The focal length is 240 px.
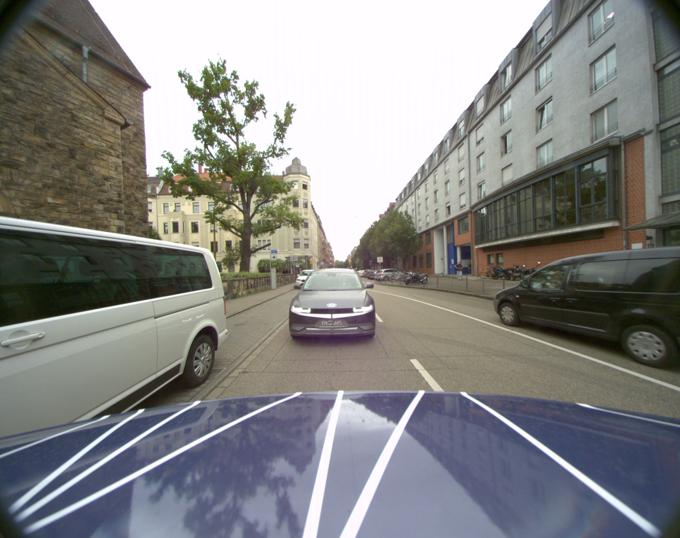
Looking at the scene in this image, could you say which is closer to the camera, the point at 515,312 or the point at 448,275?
the point at 515,312

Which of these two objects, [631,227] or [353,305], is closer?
[353,305]

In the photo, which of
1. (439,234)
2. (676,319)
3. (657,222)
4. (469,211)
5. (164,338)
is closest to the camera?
(164,338)

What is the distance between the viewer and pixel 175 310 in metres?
2.87

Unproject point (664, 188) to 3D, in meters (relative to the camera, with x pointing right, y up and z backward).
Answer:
(14.41, 3.68, -10.65)

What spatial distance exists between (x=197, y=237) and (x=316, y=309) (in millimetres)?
46336

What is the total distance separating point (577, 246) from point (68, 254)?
2046 cm

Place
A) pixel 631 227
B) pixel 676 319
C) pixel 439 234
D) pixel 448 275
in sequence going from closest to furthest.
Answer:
pixel 676 319, pixel 631 227, pixel 448 275, pixel 439 234

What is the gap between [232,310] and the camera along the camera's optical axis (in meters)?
10.1

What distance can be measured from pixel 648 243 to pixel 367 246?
53.4 m

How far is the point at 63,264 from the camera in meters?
1.79

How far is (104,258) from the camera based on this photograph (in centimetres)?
214

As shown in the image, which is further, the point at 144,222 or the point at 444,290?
the point at 444,290

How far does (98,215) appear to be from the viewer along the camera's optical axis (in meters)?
7.73

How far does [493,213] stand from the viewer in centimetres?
2057

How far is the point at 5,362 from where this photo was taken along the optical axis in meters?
1.39

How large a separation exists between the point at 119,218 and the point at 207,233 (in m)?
38.8

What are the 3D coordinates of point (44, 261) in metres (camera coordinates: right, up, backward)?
(-2.12, 0.07, -1.70)

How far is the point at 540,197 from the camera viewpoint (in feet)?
51.3

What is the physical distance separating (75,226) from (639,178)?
22656 mm

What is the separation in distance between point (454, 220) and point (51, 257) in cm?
3288

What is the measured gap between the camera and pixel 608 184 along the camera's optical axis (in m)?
15.0

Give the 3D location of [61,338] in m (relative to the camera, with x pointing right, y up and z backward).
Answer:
(-2.03, -0.48, -1.73)
